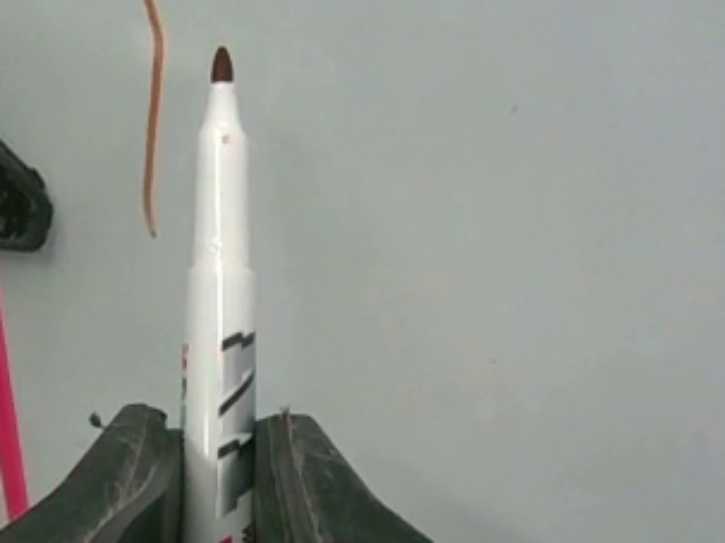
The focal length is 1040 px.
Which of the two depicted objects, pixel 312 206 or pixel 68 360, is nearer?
pixel 312 206

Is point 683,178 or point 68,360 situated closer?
point 683,178

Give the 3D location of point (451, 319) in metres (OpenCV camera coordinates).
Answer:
(0.016, 0.009, 0.203)

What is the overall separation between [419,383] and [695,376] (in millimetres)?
52

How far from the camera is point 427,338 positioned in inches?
8.11

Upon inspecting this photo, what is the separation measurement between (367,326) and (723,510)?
8.2 cm

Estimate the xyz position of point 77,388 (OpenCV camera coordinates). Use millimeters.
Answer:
(-62, 25, 220)

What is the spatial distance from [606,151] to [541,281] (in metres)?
0.027

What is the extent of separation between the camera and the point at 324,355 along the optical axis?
0.210 metres

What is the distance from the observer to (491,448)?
0.215 meters

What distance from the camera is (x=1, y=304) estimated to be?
212 mm

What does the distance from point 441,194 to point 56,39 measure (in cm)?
7.6

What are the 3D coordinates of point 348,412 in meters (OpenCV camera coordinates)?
(-0.004, 0.029, 0.215)

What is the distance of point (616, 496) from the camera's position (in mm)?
218

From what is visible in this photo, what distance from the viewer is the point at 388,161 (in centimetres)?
19.1

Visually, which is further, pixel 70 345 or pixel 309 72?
pixel 70 345

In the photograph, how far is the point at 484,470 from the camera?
0.217m

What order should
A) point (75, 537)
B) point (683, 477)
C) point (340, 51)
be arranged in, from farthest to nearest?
point (683, 477), point (340, 51), point (75, 537)

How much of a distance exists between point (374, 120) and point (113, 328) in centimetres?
7.1

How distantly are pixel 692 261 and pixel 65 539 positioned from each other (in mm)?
137

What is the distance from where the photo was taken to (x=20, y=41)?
0.609 feet

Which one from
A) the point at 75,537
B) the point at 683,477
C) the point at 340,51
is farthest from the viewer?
the point at 683,477

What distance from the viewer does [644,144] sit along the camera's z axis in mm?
186
